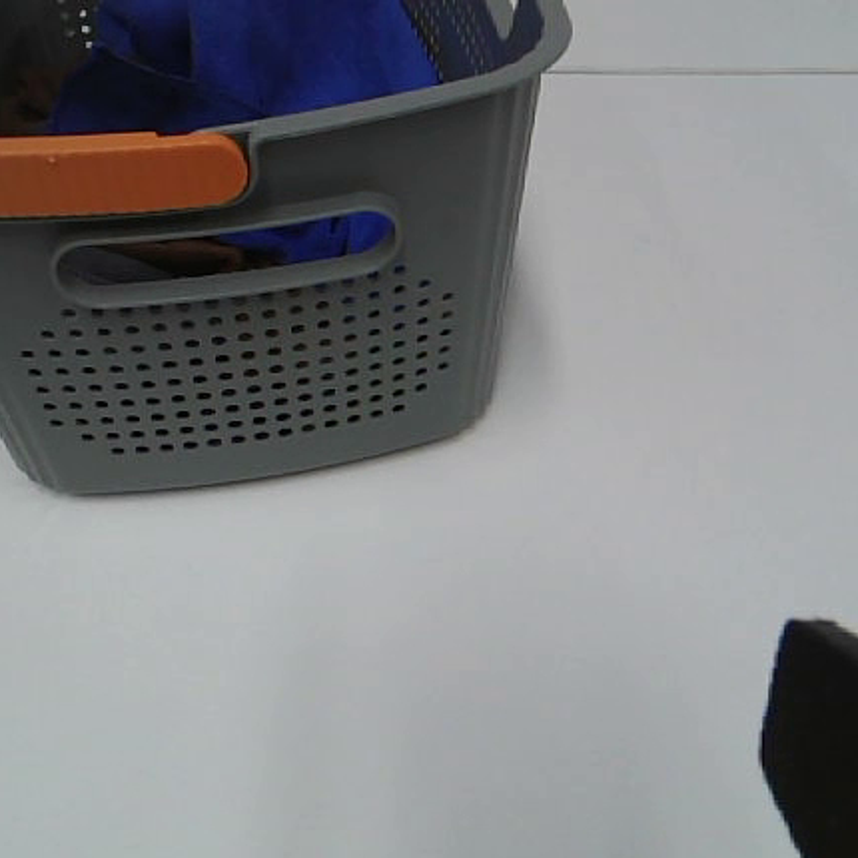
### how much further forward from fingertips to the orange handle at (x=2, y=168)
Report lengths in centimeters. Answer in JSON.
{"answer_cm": 21.4}

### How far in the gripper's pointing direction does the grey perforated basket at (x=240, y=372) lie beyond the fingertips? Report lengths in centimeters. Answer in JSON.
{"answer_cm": 28.1}

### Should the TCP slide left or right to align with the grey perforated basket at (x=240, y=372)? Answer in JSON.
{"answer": "left"}

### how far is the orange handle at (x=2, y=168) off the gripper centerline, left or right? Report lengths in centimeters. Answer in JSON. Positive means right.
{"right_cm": -11.1}

